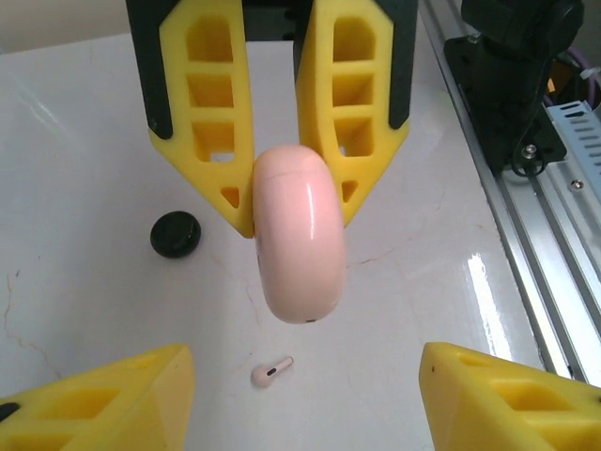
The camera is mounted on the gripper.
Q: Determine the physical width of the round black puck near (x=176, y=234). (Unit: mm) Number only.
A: 48
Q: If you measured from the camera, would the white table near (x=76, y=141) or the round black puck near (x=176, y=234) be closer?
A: round black puck
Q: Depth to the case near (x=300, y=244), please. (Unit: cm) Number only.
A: 8
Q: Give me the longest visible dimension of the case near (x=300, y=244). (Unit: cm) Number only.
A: 5
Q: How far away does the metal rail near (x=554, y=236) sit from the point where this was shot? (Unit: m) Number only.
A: 0.32
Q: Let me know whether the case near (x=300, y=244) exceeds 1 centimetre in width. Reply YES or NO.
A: YES
